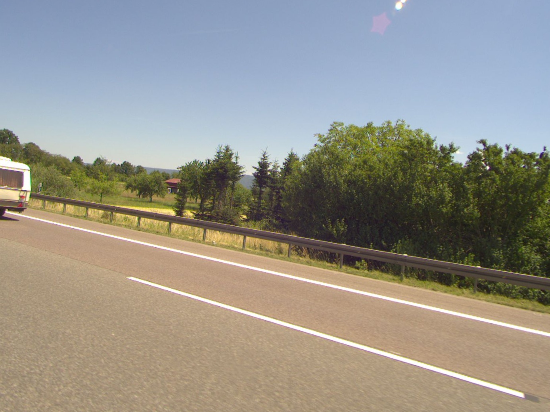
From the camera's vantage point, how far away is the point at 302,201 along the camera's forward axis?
1739cm

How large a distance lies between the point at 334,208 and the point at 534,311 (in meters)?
10.0

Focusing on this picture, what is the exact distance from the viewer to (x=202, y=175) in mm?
32471

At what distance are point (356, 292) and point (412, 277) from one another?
570 cm

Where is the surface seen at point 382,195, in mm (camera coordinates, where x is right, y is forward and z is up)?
(4325, 15910, 395)

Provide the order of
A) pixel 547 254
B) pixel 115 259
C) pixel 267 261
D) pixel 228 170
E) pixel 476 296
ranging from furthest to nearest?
pixel 228 170 > pixel 547 254 > pixel 267 261 > pixel 476 296 > pixel 115 259

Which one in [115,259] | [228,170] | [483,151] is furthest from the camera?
[228,170]

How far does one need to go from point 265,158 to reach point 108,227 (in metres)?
24.9

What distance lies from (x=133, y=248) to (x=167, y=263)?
2.24 m

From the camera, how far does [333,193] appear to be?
1657cm

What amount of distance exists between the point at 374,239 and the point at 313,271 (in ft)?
15.7

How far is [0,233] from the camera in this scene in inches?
417

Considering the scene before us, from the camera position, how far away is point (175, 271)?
27.5 feet

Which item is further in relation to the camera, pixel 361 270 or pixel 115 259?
pixel 361 270

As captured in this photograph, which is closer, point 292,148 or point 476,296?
point 476,296

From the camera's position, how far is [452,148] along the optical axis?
15.4 metres

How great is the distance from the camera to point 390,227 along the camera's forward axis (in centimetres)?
1594

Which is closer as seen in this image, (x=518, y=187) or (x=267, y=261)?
(x=267, y=261)

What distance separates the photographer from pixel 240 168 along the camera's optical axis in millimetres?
33719

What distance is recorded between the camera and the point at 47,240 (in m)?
10.5

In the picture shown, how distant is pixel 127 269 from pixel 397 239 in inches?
426

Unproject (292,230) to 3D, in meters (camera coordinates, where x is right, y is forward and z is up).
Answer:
(0.86, 18.72, -1.13)

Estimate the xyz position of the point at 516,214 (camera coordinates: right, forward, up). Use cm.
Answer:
(925, 1514, -31)
